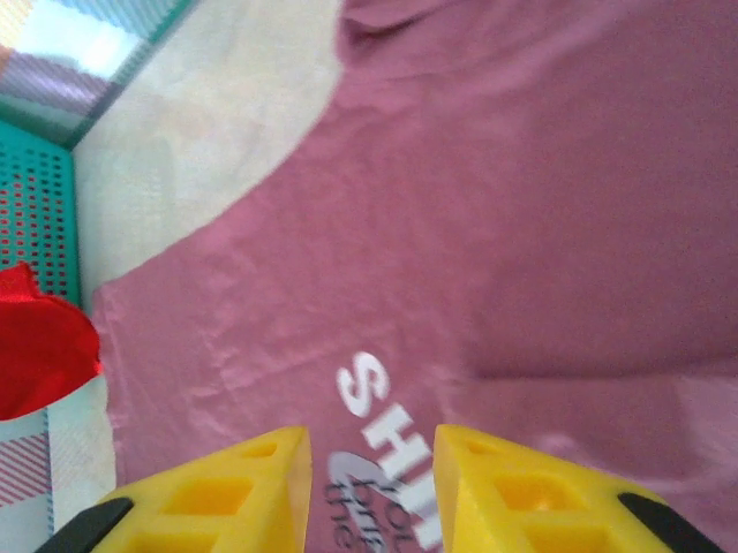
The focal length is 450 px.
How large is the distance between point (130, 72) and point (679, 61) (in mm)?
489

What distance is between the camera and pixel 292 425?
0.276 metres

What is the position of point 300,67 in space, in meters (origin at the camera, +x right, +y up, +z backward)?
(-0.038, 0.127, -0.272)

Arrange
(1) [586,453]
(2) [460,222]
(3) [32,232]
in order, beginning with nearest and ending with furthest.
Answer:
1. (1) [586,453]
2. (2) [460,222]
3. (3) [32,232]

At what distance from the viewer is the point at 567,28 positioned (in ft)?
0.562

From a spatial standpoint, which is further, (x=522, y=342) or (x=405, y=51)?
(x=405, y=51)

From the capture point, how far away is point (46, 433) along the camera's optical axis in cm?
67.2

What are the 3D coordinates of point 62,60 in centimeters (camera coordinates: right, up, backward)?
(-29.9, 21.7, -44.6)

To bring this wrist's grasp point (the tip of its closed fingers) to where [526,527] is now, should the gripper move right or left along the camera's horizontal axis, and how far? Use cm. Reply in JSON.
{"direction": "right", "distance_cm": 1.9}

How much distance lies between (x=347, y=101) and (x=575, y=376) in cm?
17.7

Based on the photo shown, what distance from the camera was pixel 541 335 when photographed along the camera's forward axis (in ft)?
0.583

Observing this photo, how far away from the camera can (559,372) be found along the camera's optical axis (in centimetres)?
17.3

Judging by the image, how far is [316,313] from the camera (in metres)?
0.262

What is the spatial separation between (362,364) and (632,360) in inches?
4.95

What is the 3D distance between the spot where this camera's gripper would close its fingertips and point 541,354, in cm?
10.9

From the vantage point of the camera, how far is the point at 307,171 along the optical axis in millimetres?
267

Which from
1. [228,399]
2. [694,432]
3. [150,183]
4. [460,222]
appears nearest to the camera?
[694,432]

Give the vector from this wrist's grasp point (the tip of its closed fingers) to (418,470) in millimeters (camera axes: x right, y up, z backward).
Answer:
(24, -57, -122)

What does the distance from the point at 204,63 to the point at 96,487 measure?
45.6cm

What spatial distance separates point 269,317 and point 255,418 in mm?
70

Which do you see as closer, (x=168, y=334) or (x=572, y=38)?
(x=572, y=38)

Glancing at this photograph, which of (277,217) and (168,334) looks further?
(168,334)

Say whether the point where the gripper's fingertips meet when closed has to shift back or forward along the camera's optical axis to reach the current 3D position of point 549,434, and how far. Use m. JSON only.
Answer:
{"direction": "forward", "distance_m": 0.082}

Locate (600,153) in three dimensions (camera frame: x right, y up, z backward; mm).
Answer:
(86, 45, -164)

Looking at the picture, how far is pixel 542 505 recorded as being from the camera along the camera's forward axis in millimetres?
71

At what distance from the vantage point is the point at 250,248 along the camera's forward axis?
304 mm

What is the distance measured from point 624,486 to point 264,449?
57mm
